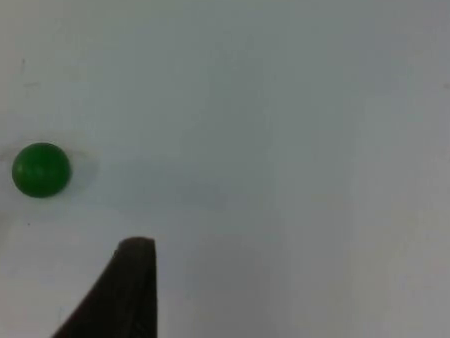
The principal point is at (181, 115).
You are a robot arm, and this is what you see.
Question: How is the green ball positioned relative to the camera? Give its x, y, z in m, where the axes are x forward, y right, z up.
Answer: (0.463, -0.107, -0.044)

